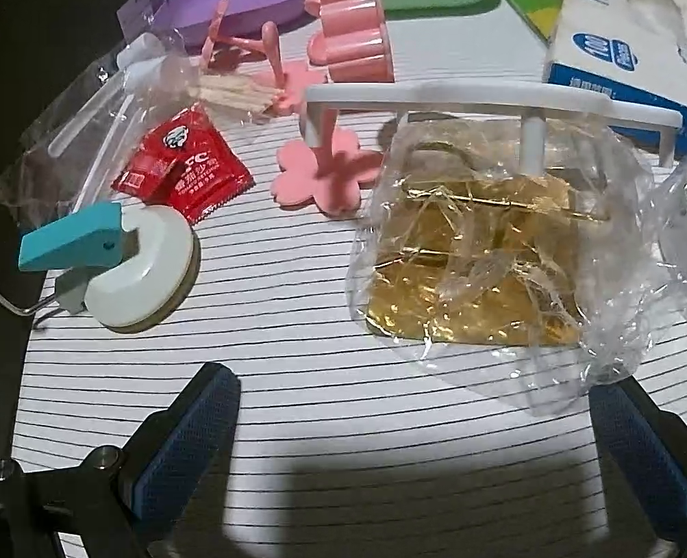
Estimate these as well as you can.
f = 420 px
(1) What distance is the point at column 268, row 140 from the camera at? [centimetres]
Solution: Depth: 18 cm.
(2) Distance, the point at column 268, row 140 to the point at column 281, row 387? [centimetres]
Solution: Estimated: 11 cm.
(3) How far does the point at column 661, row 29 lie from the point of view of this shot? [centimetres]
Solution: 16 cm.
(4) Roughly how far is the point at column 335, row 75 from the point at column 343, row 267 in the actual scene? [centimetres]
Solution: I'd say 9 cm.
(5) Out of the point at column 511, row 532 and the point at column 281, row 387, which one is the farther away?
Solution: My answer is the point at column 281, row 387.
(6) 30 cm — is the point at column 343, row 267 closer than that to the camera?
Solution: Yes
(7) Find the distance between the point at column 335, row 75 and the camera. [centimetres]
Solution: It's roughly 16 cm from the lens.
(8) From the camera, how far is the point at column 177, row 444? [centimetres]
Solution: I'd say 8 cm.
